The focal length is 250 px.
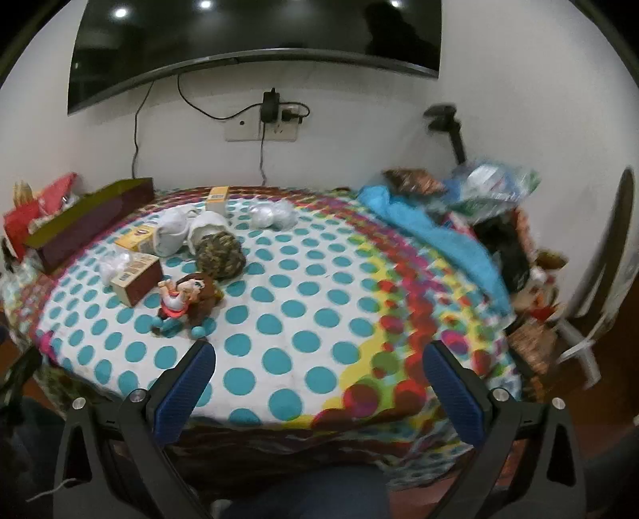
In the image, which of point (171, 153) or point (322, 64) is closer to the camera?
point (322, 64)

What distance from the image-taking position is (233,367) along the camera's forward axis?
0.572 feet

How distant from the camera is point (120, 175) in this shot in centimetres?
51.3

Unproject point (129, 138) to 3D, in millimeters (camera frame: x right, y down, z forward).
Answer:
(-529, -371, 456)

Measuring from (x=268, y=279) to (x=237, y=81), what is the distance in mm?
484

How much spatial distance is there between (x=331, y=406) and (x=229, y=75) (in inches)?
25.02

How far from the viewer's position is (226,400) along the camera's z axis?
0.15m

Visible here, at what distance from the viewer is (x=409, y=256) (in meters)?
0.34

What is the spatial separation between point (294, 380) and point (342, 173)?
50.5 centimetres

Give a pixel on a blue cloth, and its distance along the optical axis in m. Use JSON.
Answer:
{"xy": [431, 236], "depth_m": 0.352}

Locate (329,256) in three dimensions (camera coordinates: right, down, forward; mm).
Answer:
(13, -19, 318)

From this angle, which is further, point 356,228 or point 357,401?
point 356,228

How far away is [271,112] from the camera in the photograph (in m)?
0.42

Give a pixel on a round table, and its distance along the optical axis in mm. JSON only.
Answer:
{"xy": [312, 311], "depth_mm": 234}

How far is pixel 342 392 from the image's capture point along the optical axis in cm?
16.6

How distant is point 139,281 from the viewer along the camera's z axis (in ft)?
0.70

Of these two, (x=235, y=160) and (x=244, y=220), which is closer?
(x=244, y=220)

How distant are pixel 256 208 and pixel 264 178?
24.5 centimetres

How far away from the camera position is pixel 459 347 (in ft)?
0.67
